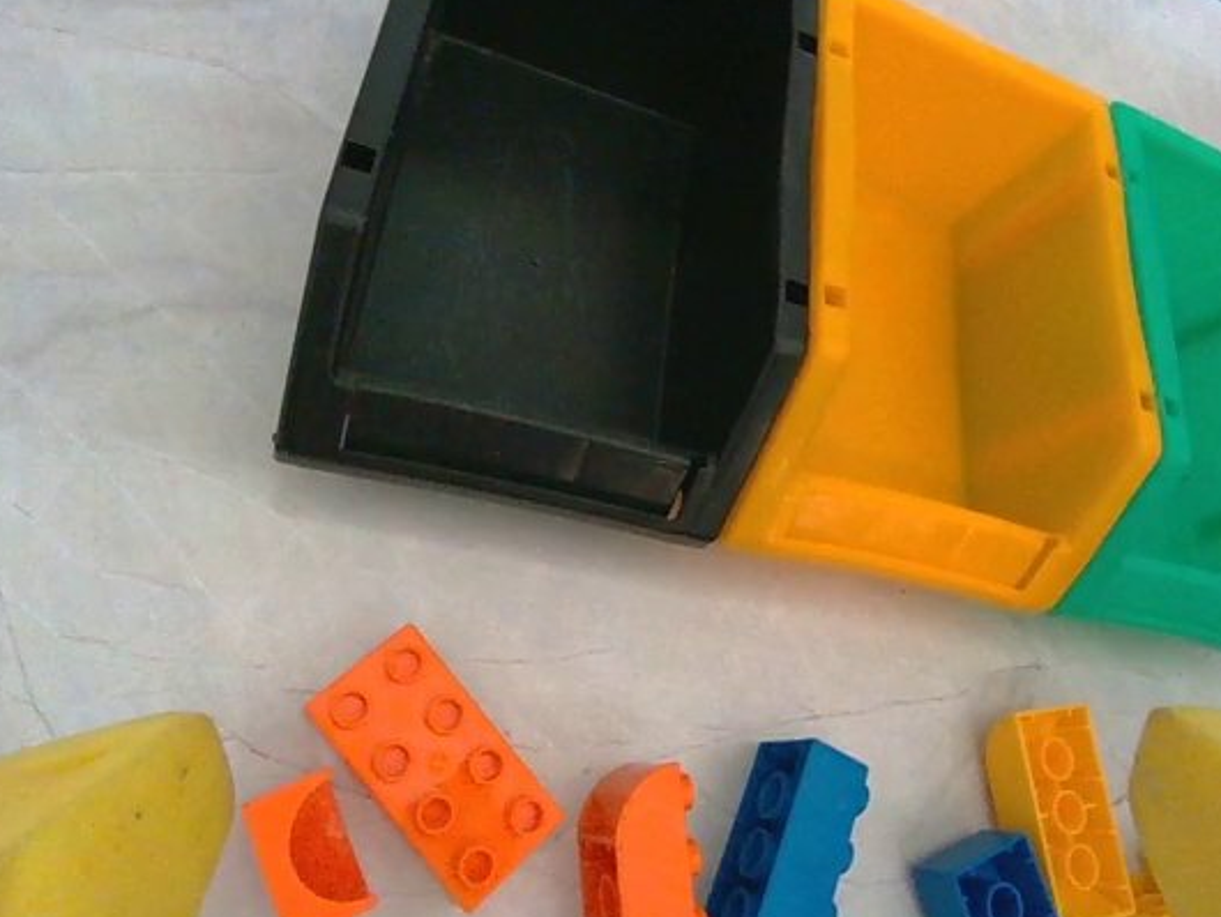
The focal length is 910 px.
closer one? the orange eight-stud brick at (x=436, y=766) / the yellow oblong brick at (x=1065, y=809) That would be the orange eight-stud brick.
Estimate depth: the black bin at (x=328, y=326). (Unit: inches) Around 8.1 inches.
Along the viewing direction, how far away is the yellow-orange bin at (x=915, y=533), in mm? The yellow-orange bin at (x=915, y=533) sits about 270 millimeters away.
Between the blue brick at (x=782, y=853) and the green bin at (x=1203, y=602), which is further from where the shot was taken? The green bin, it's more distant.
